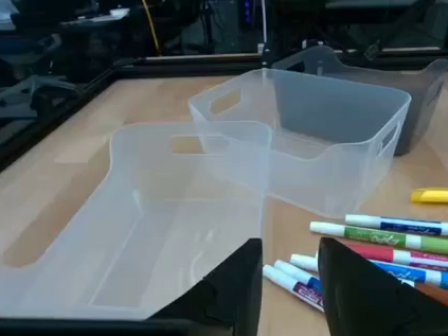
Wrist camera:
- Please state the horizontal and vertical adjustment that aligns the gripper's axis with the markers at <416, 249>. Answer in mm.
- Right 117 mm, down 83 mm.
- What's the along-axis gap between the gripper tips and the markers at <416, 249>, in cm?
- 15.1 cm.
